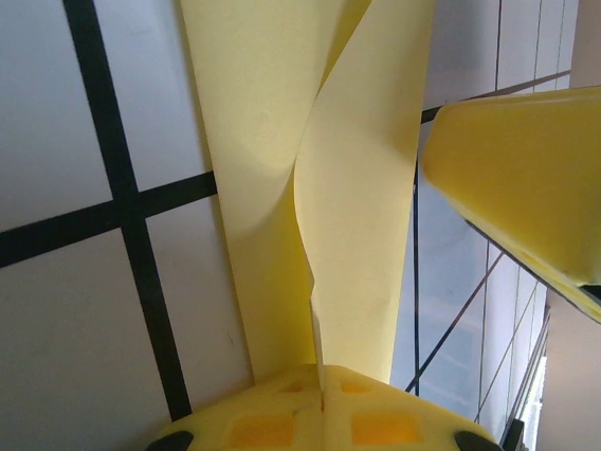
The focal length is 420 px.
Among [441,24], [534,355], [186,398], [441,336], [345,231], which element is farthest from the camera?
[534,355]

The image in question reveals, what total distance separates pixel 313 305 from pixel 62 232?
0.176 feet

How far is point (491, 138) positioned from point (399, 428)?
0.179 feet

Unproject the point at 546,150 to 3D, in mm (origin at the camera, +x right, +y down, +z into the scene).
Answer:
(43, -13, 71)

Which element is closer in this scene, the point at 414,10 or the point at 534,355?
the point at 414,10

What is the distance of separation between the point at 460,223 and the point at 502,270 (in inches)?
4.26

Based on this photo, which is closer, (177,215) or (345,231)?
(177,215)

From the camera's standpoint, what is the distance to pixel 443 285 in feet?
0.59

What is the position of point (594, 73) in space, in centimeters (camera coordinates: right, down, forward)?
(32.4, -16.8, 45.4)

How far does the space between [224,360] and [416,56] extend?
0.306 feet

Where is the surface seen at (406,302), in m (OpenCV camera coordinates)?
(0.038, 0.027, 0.147)

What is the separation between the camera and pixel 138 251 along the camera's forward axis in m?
0.06

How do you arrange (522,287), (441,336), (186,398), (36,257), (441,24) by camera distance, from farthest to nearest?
1. (522,287)
2. (441,336)
3. (441,24)
4. (186,398)
5. (36,257)

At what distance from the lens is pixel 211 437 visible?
6.3 centimetres

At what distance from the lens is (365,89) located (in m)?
0.10

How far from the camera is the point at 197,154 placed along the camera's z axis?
2.70 inches

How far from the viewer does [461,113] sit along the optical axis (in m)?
0.08

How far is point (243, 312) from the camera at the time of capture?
0.265ft

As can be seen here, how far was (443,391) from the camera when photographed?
0.653 feet

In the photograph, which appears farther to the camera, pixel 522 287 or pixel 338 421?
pixel 522 287

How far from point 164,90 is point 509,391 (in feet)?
1.33

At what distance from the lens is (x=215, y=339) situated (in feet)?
0.25

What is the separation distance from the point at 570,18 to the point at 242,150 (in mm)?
429
